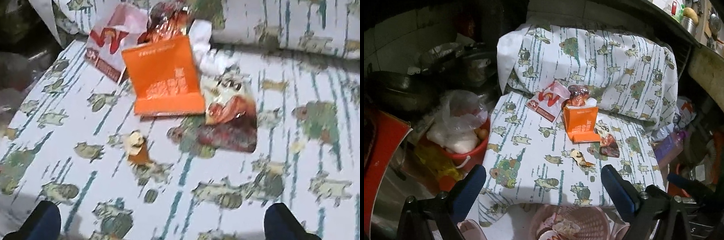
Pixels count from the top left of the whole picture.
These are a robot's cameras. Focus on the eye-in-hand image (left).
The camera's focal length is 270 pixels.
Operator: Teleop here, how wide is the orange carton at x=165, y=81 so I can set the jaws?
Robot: 0.091m
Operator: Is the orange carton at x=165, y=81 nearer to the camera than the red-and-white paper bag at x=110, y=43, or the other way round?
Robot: the orange carton
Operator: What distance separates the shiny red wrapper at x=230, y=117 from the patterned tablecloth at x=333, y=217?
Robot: 0.172m
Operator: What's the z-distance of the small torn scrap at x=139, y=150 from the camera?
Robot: 0.321m
